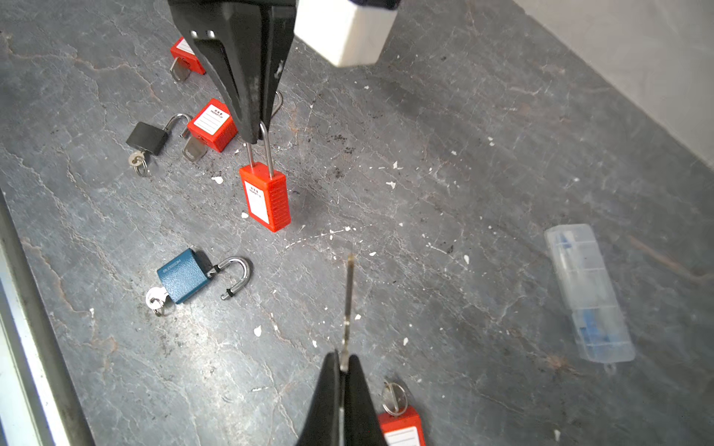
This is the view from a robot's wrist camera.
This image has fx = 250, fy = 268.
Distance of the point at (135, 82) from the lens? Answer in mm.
318
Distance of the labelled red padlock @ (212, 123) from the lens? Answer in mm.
281
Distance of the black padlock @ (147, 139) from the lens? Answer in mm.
283
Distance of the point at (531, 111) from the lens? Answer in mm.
333
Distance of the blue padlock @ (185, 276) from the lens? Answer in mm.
238
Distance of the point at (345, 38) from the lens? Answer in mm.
90
